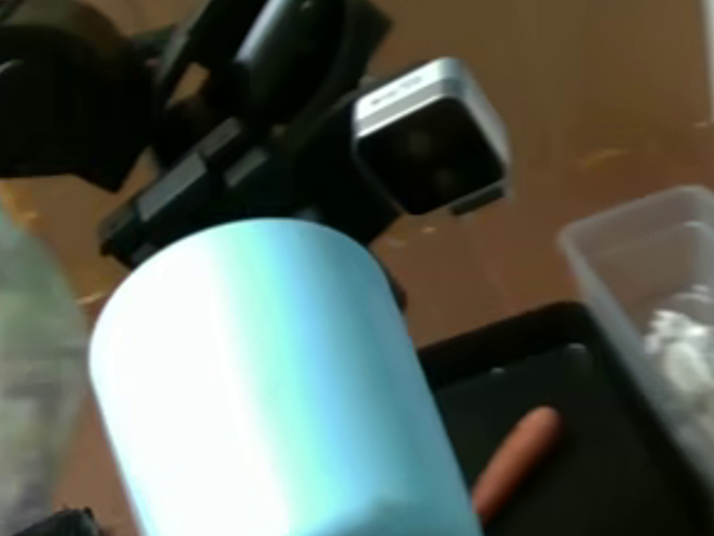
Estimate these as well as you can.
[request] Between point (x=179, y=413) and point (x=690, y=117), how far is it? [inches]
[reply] 36.8 in or so.
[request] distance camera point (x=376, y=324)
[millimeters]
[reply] Around 187 mm.
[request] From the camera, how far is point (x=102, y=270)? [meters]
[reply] Its depth is about 1.009 m.
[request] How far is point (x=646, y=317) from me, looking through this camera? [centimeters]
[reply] Looks like 67.3 cm.
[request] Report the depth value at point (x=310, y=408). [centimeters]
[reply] It's 17.1 cm away.
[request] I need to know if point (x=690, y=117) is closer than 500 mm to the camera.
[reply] No
